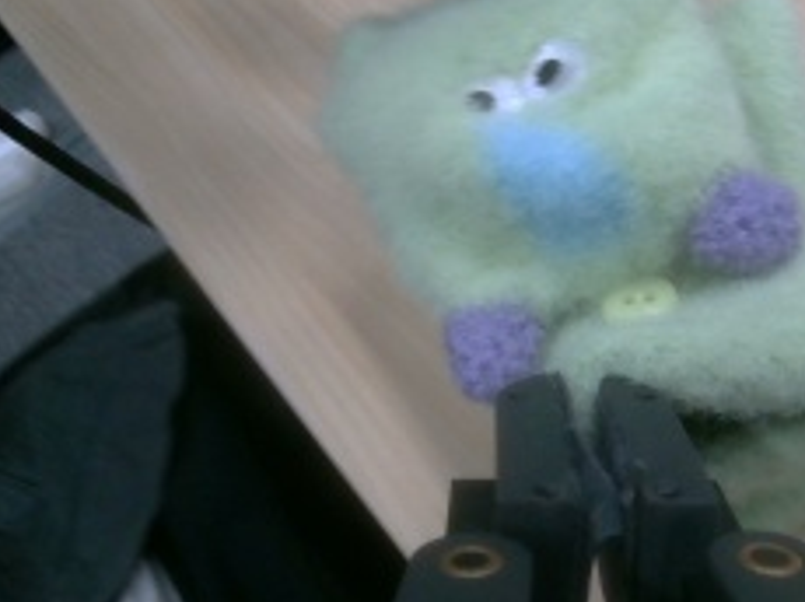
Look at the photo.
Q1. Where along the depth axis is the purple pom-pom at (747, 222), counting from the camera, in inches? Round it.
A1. 4

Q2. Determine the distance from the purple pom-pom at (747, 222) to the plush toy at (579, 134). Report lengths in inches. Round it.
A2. 1

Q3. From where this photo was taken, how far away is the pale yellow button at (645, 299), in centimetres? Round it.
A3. 10

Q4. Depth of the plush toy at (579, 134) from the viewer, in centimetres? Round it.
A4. 10

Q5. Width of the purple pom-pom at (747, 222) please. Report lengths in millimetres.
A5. 13

